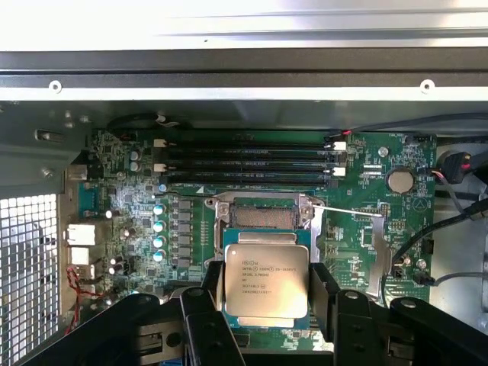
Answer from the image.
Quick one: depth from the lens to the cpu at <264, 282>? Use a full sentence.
The camera is separated from the cpu at <264, 282> by 14.2 cm.
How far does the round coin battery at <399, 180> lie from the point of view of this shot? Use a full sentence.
Measured from the camera, the round coin battery at <399, 180> is 25.0 cm away.
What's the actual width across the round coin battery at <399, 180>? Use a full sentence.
A gripper closing on the round coin battery at <399, 180> needs an opening of about 2.4 cm.
